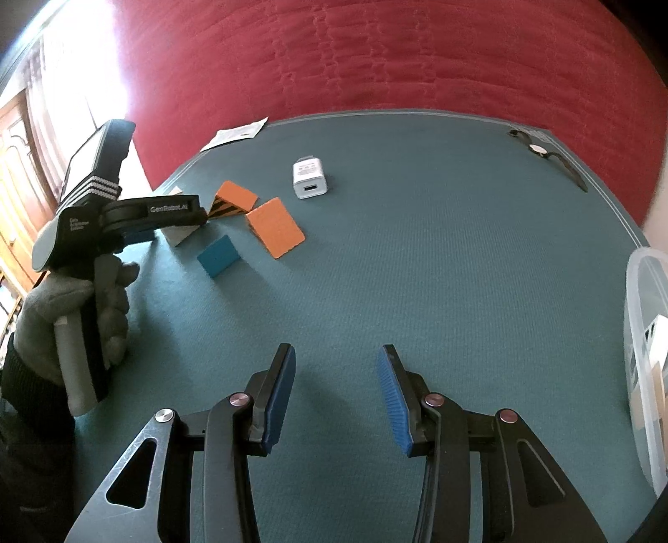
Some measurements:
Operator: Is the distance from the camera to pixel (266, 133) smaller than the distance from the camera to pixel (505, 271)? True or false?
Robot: false
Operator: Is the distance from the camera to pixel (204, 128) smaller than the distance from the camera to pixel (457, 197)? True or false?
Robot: false
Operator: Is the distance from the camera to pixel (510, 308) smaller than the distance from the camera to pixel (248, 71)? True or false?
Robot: true
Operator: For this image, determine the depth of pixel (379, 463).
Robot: Somewhere near 3.7 inches.
